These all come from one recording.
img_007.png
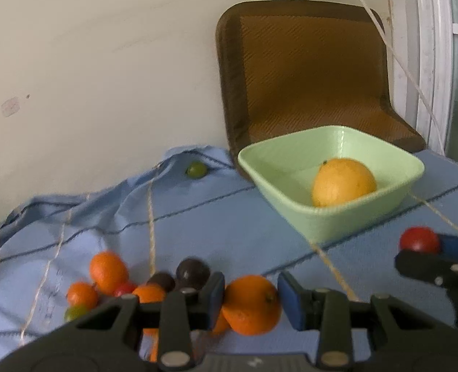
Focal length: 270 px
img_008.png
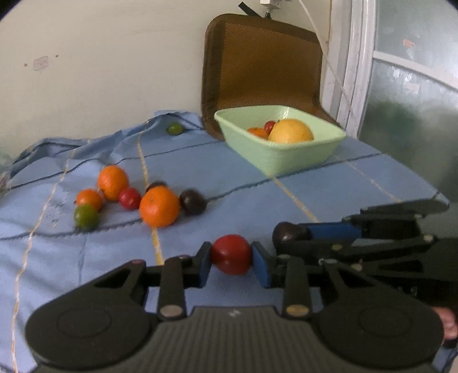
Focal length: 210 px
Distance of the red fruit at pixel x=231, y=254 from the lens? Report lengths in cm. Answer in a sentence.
The photo places the red fruit at pixel x=231, y=254 at a depth of 13.7 cm.
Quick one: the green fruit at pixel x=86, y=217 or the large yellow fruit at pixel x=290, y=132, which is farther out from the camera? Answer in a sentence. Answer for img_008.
Looking at the large yellow fruit at pixel x=290, y=132 and the green fruit at pixel x=86, y=217, the one further back is the large yellow fruit.
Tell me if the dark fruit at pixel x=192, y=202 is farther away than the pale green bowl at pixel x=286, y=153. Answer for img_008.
no
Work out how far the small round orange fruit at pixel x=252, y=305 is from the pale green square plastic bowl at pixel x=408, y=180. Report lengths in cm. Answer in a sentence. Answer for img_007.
The real-world distance between the small round orange fruit at pixel x=252, y=305 and the pale green square plastic bowl at pixel x=408, y=180 is approximately 19.7 cm.
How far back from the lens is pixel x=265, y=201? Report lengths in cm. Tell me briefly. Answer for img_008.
The depth of pixel x=265, y=201 is 23.4 cm.
